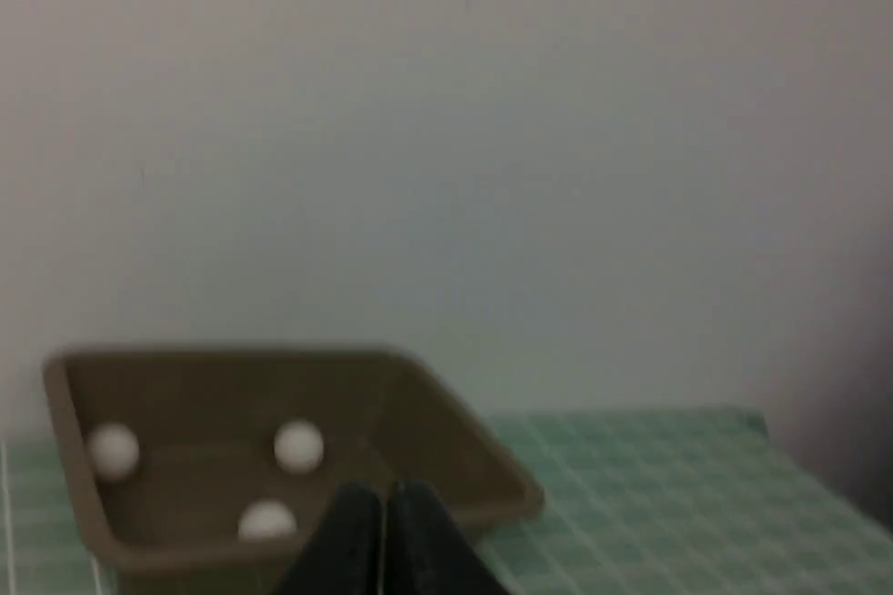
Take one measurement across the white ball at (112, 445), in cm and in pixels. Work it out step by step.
Physical span ~ 4.0 cm
Opposite edges: (112, 424), (112, 481)
Span in the image = 481 - 424 = 57 px
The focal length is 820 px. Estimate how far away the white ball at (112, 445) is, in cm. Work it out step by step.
Depth = focal length * physical span / span in the image = 820 * 4.0 / 57 = 57.5 cm
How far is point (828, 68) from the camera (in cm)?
72.3
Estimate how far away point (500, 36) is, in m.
0.574
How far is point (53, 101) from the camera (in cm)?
47.6
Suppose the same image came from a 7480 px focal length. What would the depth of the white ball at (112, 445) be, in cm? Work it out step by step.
Depth = focal length * physical span / span in the image = 7480 * 4.0 / 57 = 524.9 cm
